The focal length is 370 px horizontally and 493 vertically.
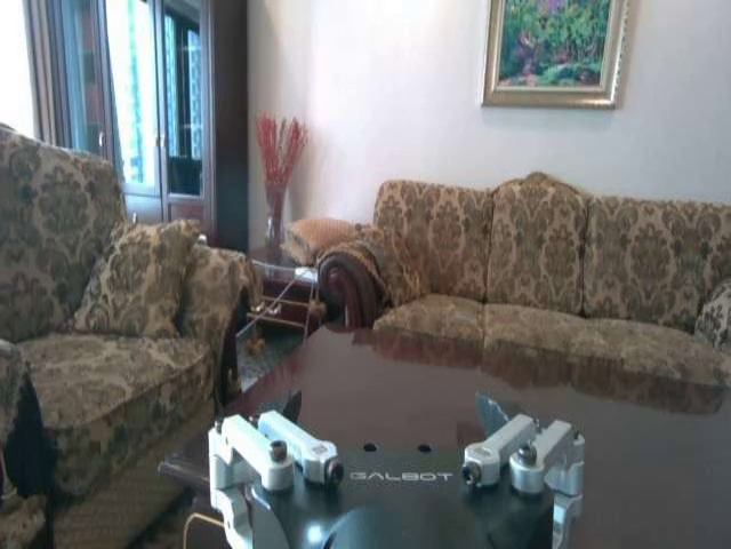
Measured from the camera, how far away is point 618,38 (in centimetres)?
222.5

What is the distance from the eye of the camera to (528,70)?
7.888 ft

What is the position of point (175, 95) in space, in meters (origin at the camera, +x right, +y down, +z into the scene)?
(-1.436, -0.997, 2.729)

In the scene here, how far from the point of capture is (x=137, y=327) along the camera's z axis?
1365 mm

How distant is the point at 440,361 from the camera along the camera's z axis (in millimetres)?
1238

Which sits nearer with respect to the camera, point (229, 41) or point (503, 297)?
point (503, 297)

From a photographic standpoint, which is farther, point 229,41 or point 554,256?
point 229,41

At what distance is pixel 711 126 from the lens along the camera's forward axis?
85.36 inches

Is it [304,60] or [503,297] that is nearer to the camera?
[503,297]

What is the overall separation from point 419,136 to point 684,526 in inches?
90.03

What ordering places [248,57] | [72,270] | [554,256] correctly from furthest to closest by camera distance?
[248,57]
[554,256]
[72,270]

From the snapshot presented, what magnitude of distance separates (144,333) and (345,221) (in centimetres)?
169.8

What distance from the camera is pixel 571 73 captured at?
2.339 meters

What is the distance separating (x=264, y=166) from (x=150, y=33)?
3.559 ft

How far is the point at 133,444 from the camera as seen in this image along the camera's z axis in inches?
42.59

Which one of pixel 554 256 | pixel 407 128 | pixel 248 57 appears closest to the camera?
pixel 554 256

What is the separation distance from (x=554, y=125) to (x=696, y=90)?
0.759 m

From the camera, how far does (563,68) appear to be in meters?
2.346

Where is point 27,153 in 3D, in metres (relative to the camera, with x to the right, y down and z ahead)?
(-1.269, -0.338, 1.373)

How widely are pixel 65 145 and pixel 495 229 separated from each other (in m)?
3.393

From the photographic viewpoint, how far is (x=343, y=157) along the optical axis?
281.4 centimetres

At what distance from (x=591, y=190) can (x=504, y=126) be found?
63.1 cm

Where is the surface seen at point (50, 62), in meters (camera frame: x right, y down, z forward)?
(-2.566, -1.283, 2.978)
